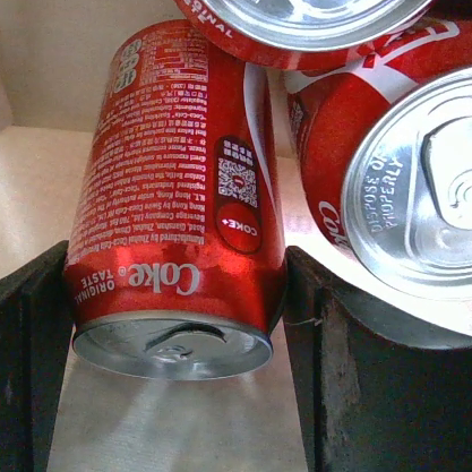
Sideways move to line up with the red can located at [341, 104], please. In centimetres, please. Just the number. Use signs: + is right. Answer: +3.3
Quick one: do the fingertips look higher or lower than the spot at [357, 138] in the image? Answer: Lower
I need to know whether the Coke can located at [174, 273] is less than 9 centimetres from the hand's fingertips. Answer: Yes
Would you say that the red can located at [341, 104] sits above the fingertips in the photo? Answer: Yes
